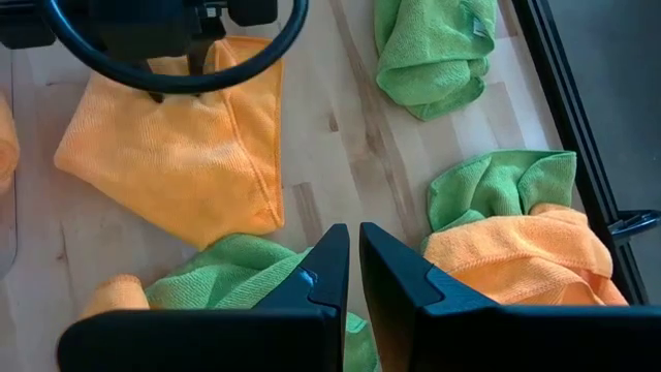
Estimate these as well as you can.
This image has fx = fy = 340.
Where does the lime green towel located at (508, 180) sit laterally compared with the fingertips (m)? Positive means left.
-0.187
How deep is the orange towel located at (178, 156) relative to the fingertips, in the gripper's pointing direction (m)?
0.177
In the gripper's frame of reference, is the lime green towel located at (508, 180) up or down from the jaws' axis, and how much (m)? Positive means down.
0.069
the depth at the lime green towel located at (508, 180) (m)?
0.367
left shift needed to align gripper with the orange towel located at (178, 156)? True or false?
True
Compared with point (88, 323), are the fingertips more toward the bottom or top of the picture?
Top
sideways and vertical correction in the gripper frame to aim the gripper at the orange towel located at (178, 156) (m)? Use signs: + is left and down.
0.138, 0.022
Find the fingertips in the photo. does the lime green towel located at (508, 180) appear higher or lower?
Higher
